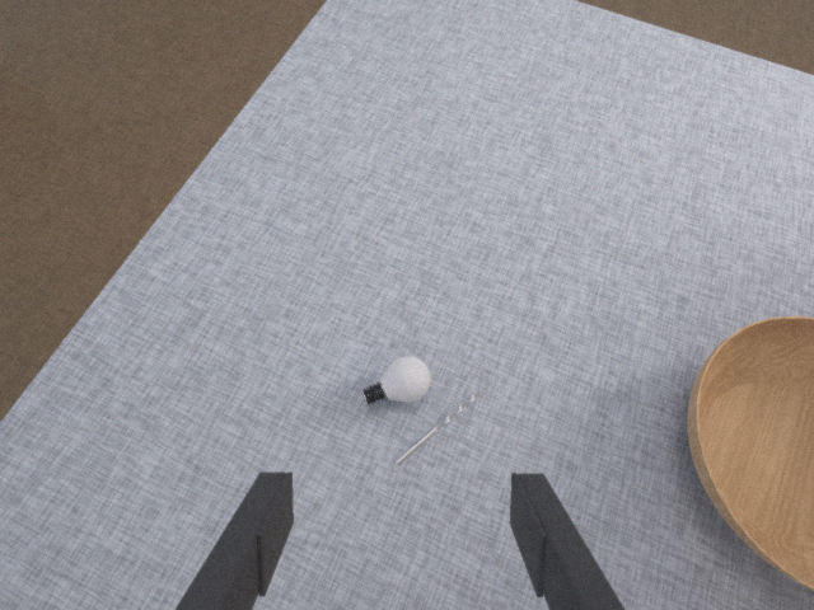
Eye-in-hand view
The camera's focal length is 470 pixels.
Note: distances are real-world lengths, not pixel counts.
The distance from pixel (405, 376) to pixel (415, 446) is 4.1cm.
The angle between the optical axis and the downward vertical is 23 degrees.
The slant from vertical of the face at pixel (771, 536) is 49 degrees.
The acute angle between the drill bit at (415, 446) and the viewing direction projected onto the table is 46 degrees.
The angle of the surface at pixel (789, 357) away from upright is 41 degrees.
